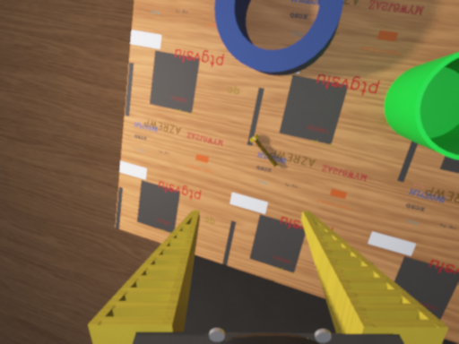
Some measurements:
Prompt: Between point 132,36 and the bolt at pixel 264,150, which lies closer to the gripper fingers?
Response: bolt at pixel 264,150

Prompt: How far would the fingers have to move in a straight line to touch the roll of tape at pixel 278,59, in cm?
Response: 16.0

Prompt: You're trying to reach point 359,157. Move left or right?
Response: right

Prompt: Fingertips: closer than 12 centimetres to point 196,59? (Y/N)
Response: N

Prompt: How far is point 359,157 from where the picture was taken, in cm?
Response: 32.1

